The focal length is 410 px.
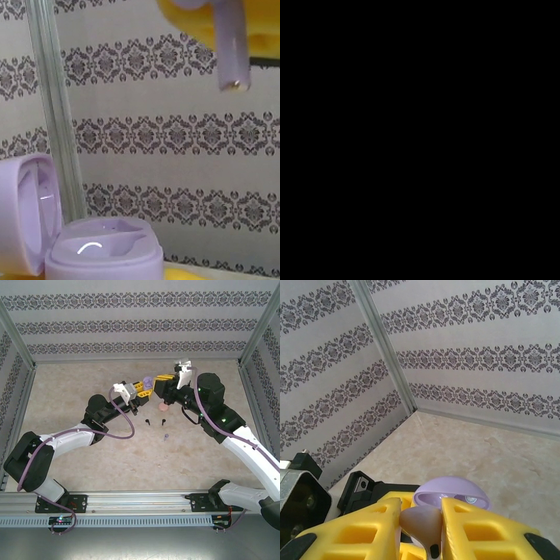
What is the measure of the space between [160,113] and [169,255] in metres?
0.274

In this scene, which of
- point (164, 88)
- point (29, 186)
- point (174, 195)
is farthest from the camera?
point (174, 195)

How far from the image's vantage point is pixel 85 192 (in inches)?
32.64

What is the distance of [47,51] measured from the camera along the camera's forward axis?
75.1 centimetres

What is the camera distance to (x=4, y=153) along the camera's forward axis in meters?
0.687

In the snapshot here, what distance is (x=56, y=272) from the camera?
61 mm

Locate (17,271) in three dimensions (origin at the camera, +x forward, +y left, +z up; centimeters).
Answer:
(6.7, 2.1, -2.2)

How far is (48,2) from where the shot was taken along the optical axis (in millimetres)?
737

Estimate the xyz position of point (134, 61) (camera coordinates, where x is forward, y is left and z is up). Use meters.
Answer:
(0.703, 0.009, 0.133)

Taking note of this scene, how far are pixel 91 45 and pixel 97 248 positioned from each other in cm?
69.1

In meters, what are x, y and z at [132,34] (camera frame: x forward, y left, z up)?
(0.691, 0.013, 0.177)

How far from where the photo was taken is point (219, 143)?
0.679 metres

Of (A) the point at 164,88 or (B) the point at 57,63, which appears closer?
(A) the point at 164,88

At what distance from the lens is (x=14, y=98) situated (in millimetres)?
709

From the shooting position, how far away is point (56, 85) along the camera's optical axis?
770 millimetres

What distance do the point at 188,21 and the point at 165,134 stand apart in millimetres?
634

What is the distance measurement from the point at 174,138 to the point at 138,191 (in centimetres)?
13.1

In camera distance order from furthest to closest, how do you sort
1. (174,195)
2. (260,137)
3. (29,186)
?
(174,195) > (260,137) > (29,186)

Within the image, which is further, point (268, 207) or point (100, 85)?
point (100, 85)

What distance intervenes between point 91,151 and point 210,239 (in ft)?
0.899

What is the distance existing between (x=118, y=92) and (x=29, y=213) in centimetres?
67.1

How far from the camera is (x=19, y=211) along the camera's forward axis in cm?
6.2

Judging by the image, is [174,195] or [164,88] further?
[174,195]
